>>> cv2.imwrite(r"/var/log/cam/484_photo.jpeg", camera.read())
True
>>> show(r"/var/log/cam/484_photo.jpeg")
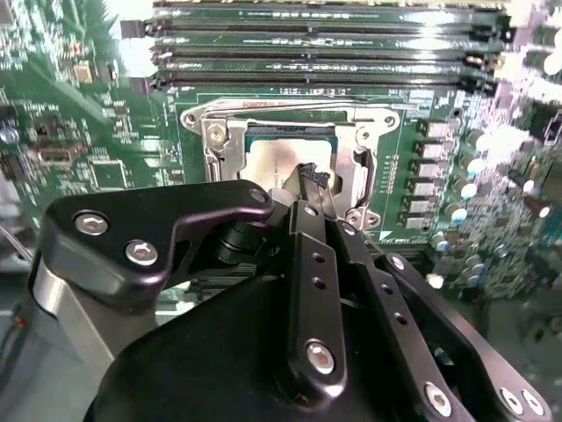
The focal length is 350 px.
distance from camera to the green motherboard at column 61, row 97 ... 15.6 centimeters.
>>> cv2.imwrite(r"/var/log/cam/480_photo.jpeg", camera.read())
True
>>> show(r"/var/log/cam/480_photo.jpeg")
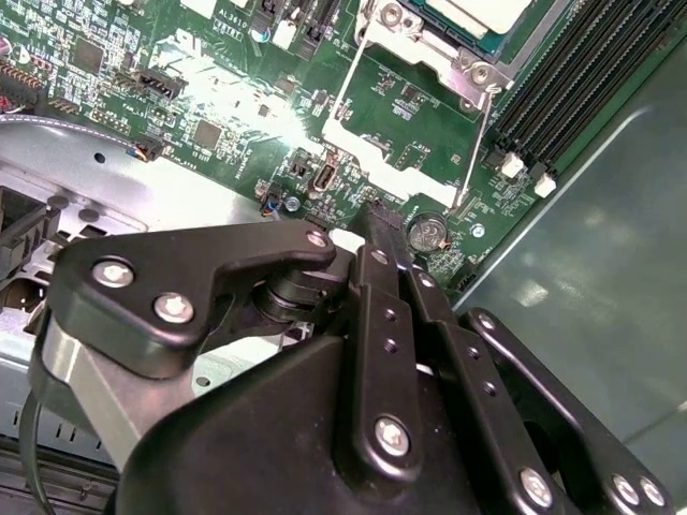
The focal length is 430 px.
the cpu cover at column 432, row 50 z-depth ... 17.7 centimeters.
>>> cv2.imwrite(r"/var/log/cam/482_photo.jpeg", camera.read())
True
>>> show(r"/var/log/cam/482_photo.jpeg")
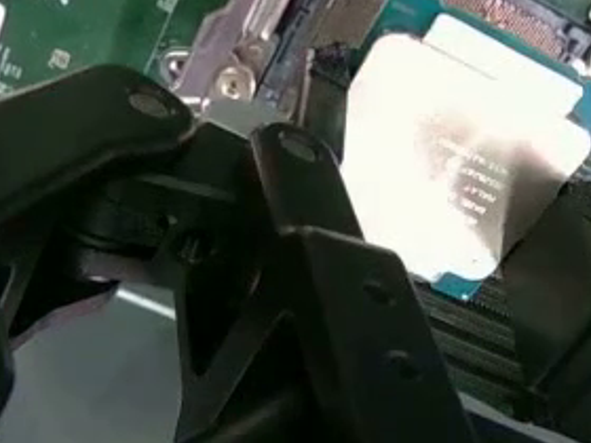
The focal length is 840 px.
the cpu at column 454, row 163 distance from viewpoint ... 14.6 centimeters.
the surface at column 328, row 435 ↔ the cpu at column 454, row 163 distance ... 8.2 centimeters.
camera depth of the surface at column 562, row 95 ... 14.0 centimeters.
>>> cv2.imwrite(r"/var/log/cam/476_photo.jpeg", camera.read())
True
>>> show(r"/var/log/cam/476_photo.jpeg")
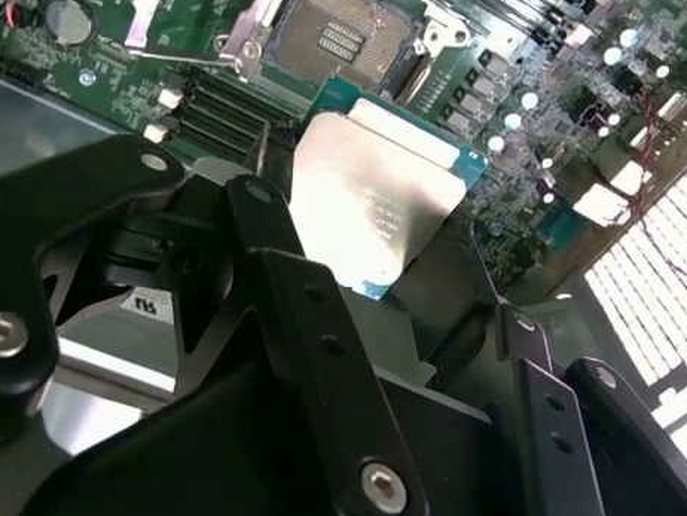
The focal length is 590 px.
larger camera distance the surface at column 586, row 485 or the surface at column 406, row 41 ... The surface at column 406, row 41.
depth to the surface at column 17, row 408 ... 5.9 centimeters.
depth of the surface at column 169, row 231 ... 10.2 centimeters.
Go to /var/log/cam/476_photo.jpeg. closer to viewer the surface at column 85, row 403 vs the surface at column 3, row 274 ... The surface at column 3, row 274.
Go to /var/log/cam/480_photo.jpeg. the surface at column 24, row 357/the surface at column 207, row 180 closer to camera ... The surface at column 24, row 357.
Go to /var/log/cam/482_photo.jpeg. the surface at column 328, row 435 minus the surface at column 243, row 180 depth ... -3.7 centimeters.
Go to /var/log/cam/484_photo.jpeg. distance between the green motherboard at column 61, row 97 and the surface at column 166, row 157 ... 5.3 centimeters.
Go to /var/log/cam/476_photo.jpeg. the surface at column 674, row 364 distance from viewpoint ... 24.3 centimeters.
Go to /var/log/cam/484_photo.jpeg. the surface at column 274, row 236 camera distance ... 11.4 centimeters.
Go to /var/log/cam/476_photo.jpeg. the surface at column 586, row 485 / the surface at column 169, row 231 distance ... 7.5 centimeters.
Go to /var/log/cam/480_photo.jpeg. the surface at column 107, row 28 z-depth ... 17.8 centimeters.
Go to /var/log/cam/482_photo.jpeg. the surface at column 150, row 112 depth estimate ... 10.7 centimeters.
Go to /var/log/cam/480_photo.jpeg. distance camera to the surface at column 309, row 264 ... 10.8 centimeters.
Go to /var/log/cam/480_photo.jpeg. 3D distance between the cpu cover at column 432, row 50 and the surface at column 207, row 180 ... 12.4 centimeters.
